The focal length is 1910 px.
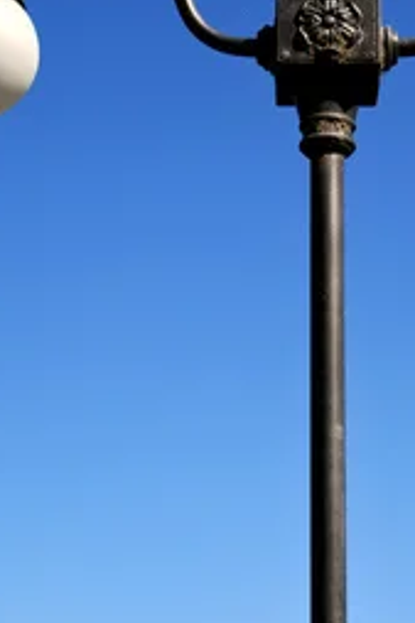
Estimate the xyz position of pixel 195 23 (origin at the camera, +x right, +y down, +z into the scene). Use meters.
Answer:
(-0.04, -0.99, 6.57)

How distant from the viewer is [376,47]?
6289 millimetres

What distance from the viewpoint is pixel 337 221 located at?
6.13 meters

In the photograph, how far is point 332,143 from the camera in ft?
20.6

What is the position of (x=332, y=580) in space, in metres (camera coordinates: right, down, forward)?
(0.37, 0.80, 5.65)

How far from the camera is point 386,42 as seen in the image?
6397 mm

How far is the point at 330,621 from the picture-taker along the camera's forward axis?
5600 millimetres

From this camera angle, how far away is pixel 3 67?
21.6 ft

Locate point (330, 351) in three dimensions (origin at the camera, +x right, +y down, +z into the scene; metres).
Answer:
(0.38, 0.13, 5.89)

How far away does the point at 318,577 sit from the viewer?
5663 mm

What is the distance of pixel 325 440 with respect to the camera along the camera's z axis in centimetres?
582

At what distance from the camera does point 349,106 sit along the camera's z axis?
6.42 m
